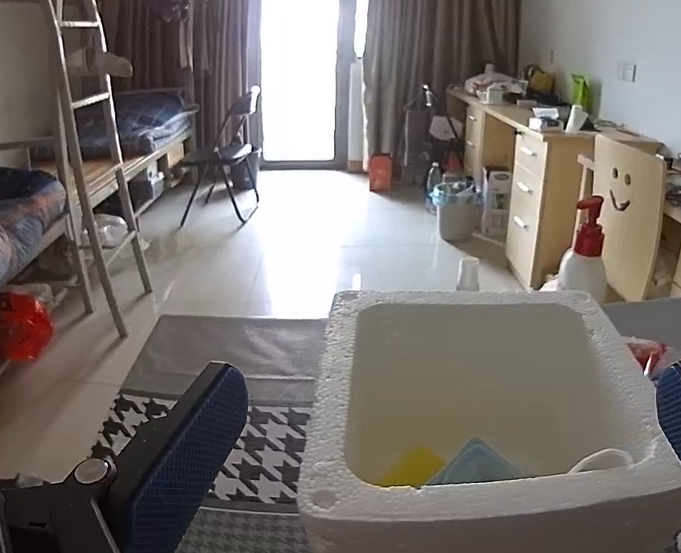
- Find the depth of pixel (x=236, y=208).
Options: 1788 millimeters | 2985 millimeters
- 2985 millimeters
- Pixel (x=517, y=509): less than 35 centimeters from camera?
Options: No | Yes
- Yes
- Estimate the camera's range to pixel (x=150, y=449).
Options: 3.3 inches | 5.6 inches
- 3.3 inches
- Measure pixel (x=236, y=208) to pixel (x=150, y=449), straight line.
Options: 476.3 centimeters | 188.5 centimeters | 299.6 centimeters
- 299.6 centimeters
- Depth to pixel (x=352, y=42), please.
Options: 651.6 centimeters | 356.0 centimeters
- 356.0 centimeters
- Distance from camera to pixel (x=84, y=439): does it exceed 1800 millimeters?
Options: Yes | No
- No
